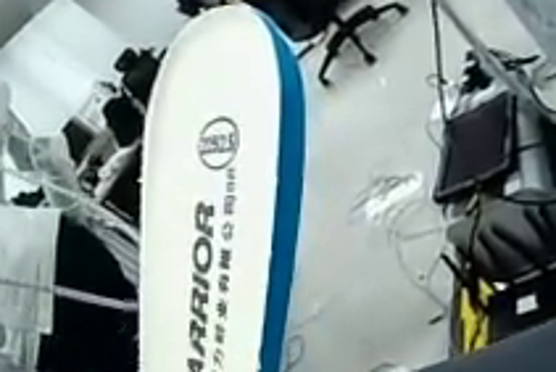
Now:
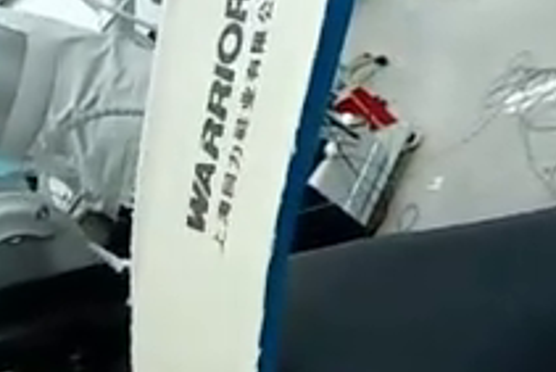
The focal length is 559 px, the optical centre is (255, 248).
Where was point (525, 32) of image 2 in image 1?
[379, 144]
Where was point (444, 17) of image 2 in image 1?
hidden
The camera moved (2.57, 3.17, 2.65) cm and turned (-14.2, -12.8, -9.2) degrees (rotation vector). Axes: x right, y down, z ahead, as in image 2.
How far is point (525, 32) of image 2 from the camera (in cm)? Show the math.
In image 1: (379, 144)
Lens distortion: too large to triangulate
Depth ≈ 190.1 cm
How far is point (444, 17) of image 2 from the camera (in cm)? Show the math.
In image 1: hidden, so can't triangulate
Depth ≈ 262.6 cm
